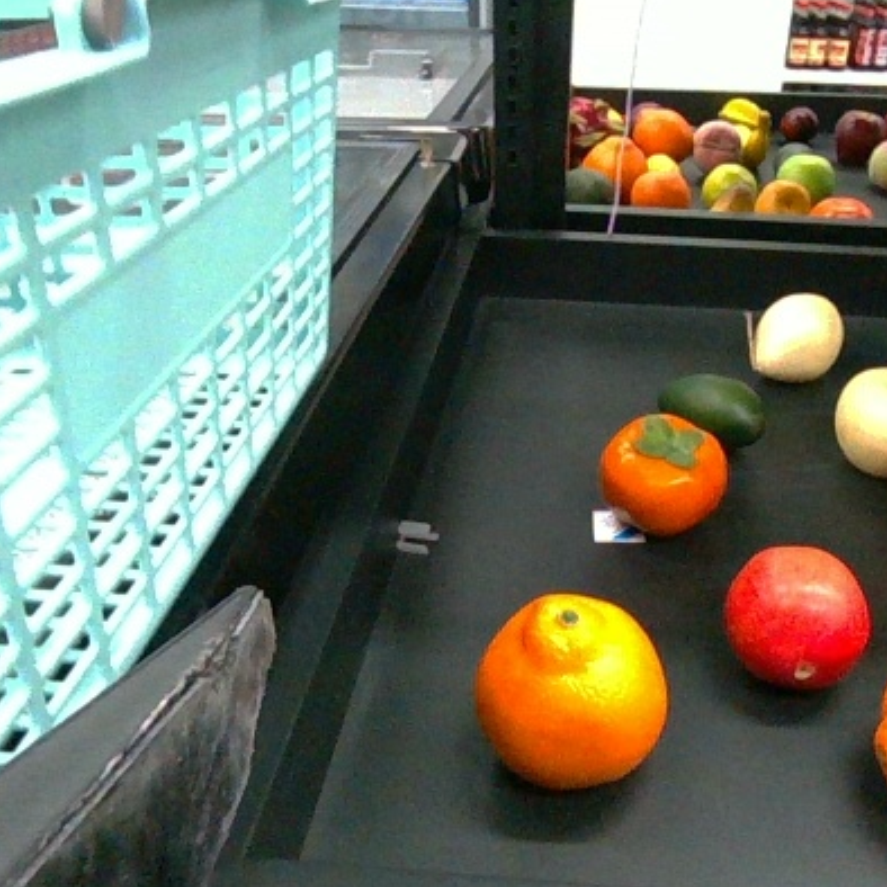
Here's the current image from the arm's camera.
The width across the red fruit works out to 9cm.
Comparing the red fruit with the turquoise basket, the object at greater depth is the red fruit.
